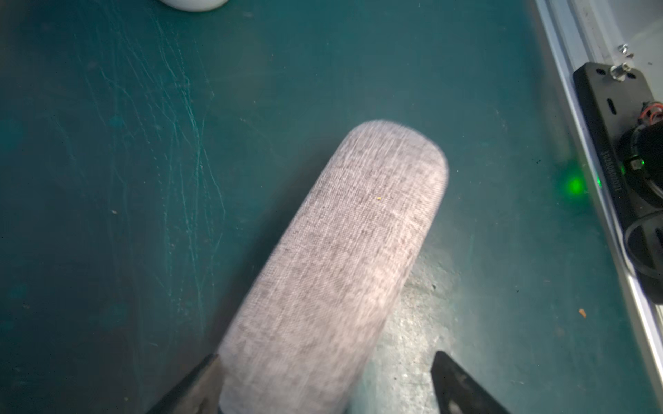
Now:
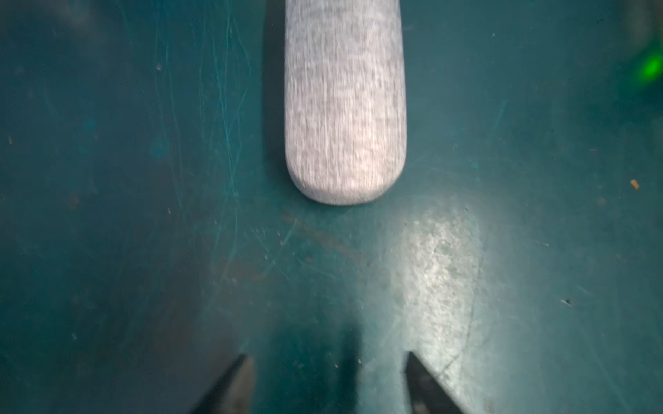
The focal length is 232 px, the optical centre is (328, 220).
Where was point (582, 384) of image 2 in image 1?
out of view
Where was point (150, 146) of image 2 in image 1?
[103, 312]
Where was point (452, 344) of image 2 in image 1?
out of view
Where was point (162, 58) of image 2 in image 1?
[121, 200]
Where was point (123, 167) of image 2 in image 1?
[65, 343]
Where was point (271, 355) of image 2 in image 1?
out of view
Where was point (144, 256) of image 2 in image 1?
out of view
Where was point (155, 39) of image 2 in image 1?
[114, 178]
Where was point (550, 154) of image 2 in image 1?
[514, 288]
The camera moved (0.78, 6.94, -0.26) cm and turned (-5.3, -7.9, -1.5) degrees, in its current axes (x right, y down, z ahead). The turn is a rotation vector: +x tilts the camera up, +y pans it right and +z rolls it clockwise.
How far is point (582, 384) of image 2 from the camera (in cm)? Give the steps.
Same point in image 1: out of view, so can't triangulate
Depth by eye ~ 12.1 cm
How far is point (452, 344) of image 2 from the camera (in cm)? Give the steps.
Same point in image 1: out of view, so can't triangulate
Depth by eye ~ 12.2 cm
